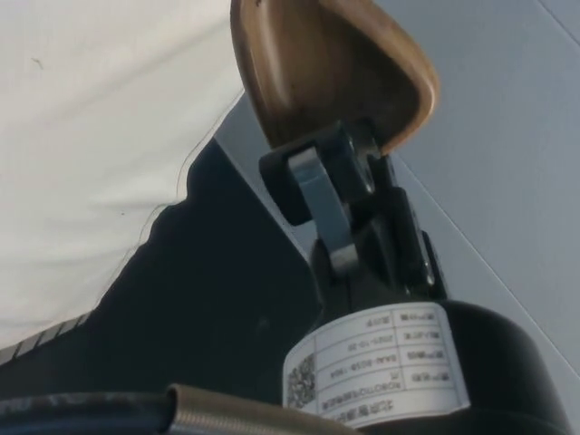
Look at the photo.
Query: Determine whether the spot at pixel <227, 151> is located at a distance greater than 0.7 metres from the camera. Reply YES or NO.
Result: YES
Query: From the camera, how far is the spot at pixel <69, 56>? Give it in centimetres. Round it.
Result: 40
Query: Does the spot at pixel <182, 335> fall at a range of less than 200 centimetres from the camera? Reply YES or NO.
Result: YES
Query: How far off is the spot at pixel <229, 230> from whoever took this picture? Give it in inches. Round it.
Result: 43
